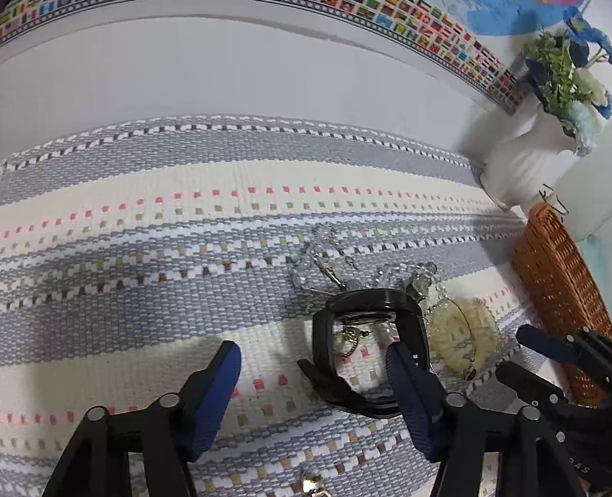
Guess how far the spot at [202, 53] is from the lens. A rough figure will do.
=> 0.16 meters
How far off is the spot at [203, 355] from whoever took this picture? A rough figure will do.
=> 0.12 meters
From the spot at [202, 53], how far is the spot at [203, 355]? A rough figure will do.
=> 0.22 meters
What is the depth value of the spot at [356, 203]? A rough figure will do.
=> 0.22 meters
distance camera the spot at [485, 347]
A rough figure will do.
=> 0.18 meters
